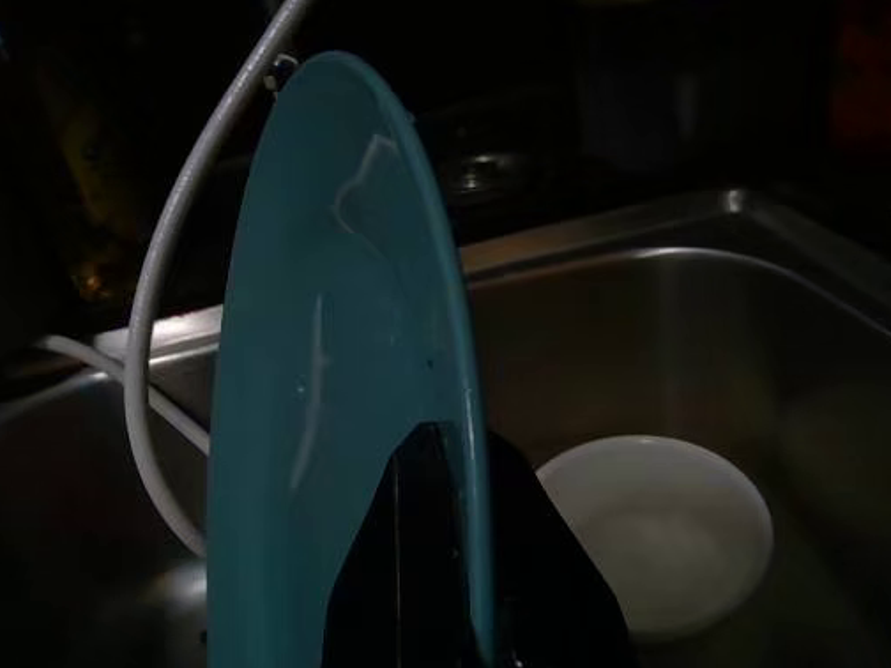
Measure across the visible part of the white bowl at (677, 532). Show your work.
Real size ≈ 12.8 cm
Opposite edges: (619, 436), (726, 613)
Size in the image = sqrt((726 - 619)^2 + (613 - 436)^2) = 207 px
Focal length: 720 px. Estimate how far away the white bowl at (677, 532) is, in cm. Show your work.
Depth = focal length * real size / size in the image = 720 * 12.8 / 207 = 44.5 cm
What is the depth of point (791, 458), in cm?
40.4
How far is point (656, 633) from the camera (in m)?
0.380
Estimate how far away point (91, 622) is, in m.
0.475
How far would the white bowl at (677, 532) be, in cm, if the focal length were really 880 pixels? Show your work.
Depth = focal length * real size / size in the image = 880 * 12.8 / 207 = 54.4 cm
